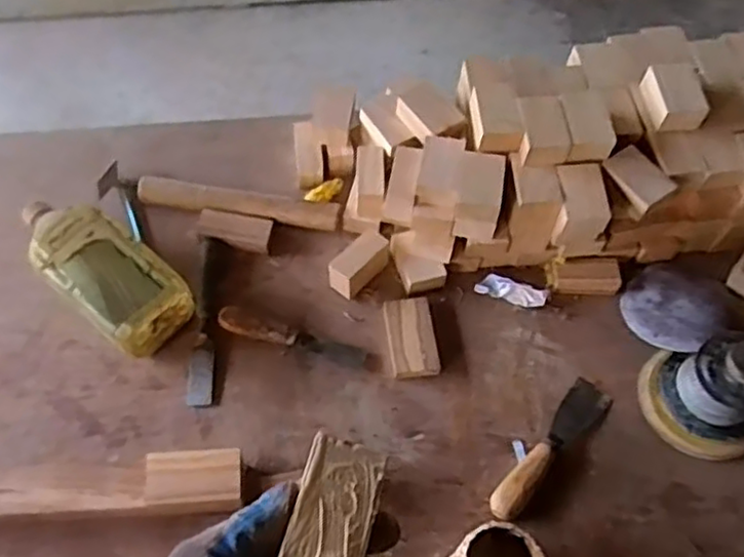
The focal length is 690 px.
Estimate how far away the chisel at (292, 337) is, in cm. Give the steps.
Opposite edges: (217, 314), (367, 360)
Physical size across the view ≈ 16.1 cm
Apparent size = √((367 - 217)² + (360 - 314)²) = 157 px
Depth = focal length × physical size / apparent size = 690 × 16.1 / 157 = 70.8 cm
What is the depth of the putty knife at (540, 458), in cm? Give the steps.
Opposite edges: (598, 387), (499, 519)
Physical size across the view ≈ 15.6 cm
Apparent size = √((598 - 499)² + (519 - 387)²) = 165 px
Depth = focal length × physical size / apparent size = 690 × 15.6 / 165 = 65.2 cm
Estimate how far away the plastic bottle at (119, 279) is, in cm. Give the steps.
Opposite edges: (26, 206), (166, 342)
Physical size across the view ≈ 20.4 cm
Apparent size = √((166 - 26)² + (342 - 206)²) = 195 px
Depth = focal length × physical size / apparent size = 690 × 20.4 / 195 = 72.2 cm
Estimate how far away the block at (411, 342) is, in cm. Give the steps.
Opposite edges: (405, 298), (416, 377)
Physical size across the view ≈ 8.2 cm
Apparent size = √((416 - 405)² + (377 - 298)²) = 80 px
Depth = focal length × physical size / apparent size = 690 × 8.2 / 80 = 70.7 cm
